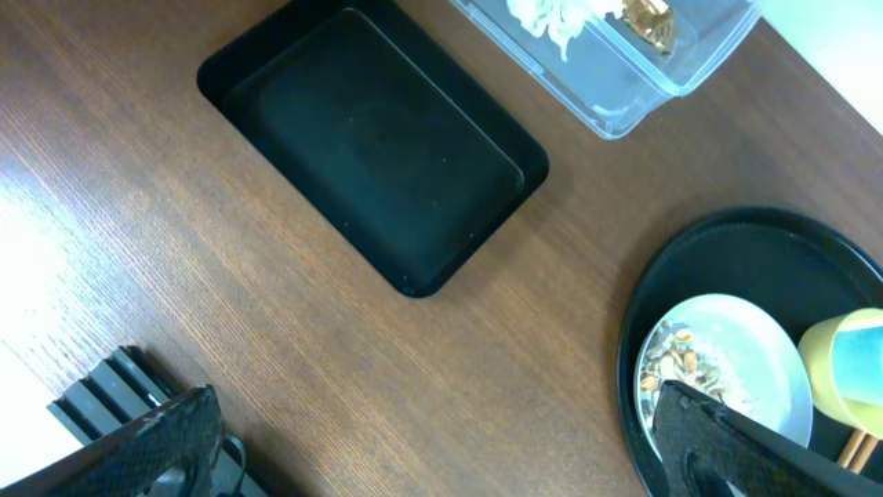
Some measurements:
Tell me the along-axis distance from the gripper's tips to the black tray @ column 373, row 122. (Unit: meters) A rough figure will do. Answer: Roughly 0.36 meters.
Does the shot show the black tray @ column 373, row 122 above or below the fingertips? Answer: The black tray @ column 373, row 122 appears above the fingertips in the shot.
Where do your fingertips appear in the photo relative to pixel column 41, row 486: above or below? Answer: The fingertips appear above pixel column 41, row 486 in the photo.
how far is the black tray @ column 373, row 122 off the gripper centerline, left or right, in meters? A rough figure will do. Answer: Approximately 0.07 meters to the left.
